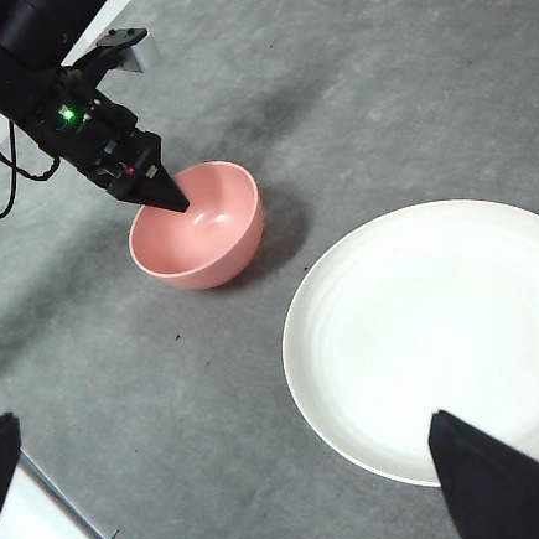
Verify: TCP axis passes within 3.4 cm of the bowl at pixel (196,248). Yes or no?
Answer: No
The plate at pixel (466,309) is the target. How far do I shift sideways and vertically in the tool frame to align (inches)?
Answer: Right by 6.3 in; down by 2.8 in
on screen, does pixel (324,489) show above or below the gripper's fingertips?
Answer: Below
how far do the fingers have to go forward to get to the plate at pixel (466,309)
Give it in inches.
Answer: 9.4 in
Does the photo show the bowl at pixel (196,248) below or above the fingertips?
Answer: Above
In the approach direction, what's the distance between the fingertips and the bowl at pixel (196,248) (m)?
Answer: 0.393 m
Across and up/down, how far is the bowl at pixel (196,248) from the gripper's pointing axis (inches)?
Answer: Left by 1.0 in; down by 2.9 in
